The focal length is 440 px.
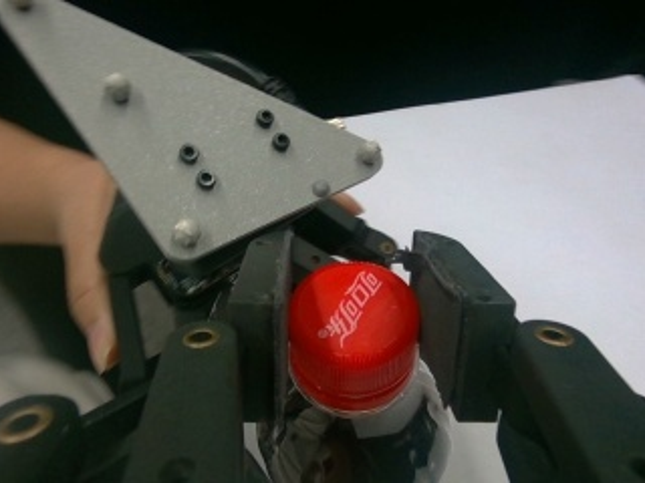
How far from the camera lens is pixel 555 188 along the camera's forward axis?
0.40 metres

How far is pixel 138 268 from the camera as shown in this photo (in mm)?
167

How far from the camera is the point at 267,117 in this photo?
134mm

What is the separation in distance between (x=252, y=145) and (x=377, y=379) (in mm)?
80

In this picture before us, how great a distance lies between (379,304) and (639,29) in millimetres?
1533

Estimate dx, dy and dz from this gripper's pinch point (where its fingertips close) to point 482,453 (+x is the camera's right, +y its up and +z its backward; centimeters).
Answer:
(8.3, -11.3, -13.4)

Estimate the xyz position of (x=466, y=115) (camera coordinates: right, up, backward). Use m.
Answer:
(0.160, 0.140, -0.489)

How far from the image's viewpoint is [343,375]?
86mm

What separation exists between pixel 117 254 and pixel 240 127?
75mm

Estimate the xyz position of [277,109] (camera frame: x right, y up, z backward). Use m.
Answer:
(-0.014, 0.041, -0.135)

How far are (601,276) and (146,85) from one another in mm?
335

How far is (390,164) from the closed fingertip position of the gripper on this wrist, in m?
0.34

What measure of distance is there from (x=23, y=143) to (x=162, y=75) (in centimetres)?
21.7

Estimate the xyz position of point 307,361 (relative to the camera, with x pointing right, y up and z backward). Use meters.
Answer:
(-0.003, -0.025, -0.090)

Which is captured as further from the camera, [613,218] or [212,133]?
[613,218]

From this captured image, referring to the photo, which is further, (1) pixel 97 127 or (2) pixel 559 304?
(2) pixel 559 304

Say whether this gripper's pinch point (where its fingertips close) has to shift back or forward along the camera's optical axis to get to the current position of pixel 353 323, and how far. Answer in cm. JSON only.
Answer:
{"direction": "back", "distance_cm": 2.2}

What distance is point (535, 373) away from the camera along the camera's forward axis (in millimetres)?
63

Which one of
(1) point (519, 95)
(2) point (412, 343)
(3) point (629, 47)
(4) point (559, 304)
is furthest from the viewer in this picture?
(3) point (629, 47)

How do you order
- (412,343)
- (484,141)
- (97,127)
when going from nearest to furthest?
(412,343)
(97,127)
(484,141)

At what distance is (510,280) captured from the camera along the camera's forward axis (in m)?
0.33

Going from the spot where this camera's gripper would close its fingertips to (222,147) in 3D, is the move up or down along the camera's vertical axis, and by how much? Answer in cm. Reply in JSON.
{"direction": "up", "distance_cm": 3.5}

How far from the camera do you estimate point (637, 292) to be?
0.32m

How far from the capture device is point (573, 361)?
0.06 metres

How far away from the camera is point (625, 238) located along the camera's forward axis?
1.153 feet

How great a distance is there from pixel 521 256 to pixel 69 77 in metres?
0.32
